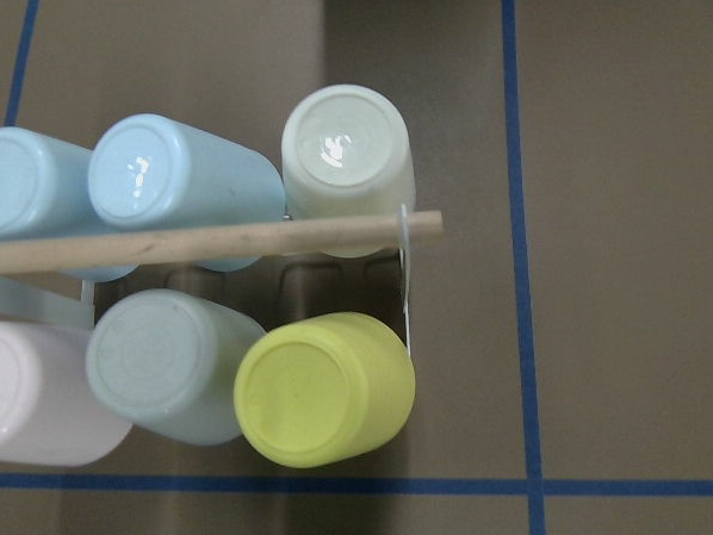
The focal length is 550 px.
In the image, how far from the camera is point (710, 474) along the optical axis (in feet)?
1.145

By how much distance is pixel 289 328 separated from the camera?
0.227 metres

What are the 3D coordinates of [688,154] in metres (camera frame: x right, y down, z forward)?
(0.241, -0.082, 0.400)

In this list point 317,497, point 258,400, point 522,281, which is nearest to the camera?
point 258,400

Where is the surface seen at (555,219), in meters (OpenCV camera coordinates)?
(0.142, -0.034, 0.395)

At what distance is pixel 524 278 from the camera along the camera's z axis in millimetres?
387

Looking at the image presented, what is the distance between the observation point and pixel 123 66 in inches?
17.73

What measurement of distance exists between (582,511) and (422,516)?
101 mm

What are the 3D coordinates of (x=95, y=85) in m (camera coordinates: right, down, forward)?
(-0.212, -0.148, 0.448)

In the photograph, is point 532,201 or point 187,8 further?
point 187,8

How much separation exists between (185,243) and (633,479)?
313mm

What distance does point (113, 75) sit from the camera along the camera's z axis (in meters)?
0.449

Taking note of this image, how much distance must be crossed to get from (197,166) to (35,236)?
8.3cm

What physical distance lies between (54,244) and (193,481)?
0.209 meters

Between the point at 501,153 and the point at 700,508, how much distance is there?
268 mm

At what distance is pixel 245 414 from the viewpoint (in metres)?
0.220

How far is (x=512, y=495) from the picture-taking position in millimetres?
354

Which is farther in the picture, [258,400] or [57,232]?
[57,232]

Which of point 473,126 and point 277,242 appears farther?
point 473,126

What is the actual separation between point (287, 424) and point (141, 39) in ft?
1.236

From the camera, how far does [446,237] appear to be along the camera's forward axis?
397mm

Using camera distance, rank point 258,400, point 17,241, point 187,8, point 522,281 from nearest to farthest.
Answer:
point 258,400, point 17,241, point 522,281, point 187,8

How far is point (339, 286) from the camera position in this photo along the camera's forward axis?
1.288ft
